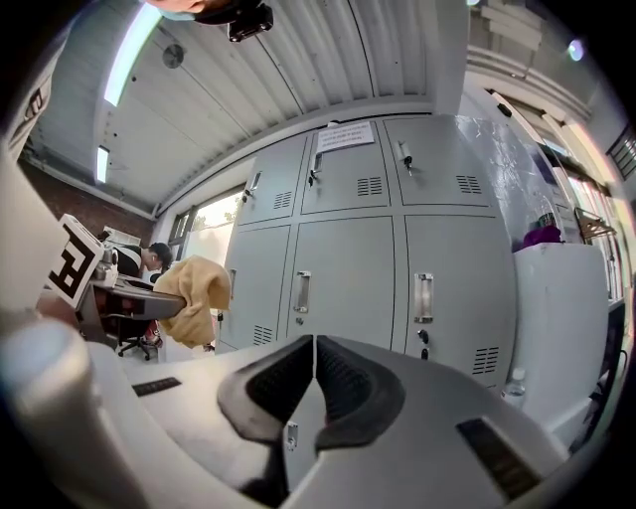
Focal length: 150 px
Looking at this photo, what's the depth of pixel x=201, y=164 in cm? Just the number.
176.0

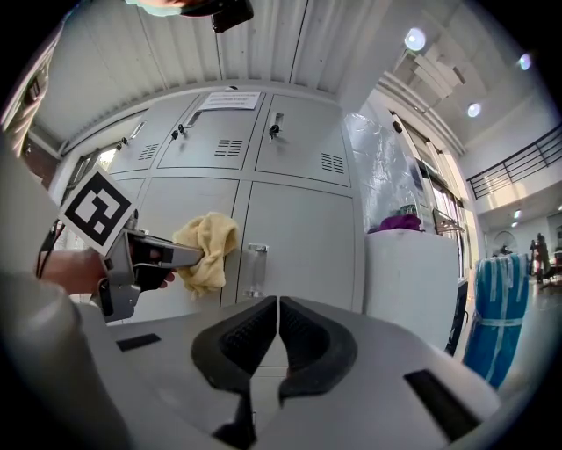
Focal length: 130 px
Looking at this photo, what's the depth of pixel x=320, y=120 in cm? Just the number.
38.8

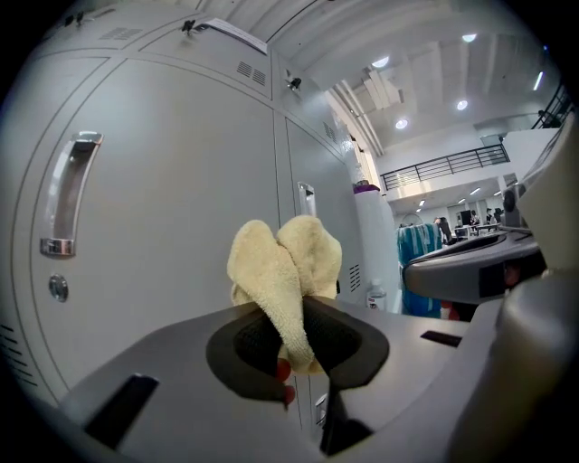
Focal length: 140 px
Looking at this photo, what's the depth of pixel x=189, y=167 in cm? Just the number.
10.6

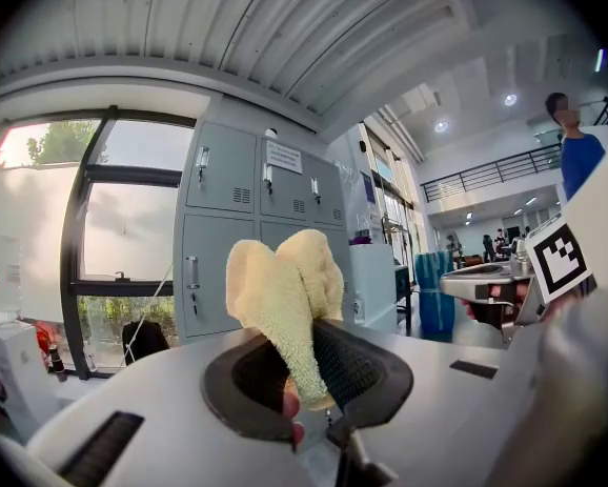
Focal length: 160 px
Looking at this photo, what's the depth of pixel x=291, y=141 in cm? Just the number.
142.8

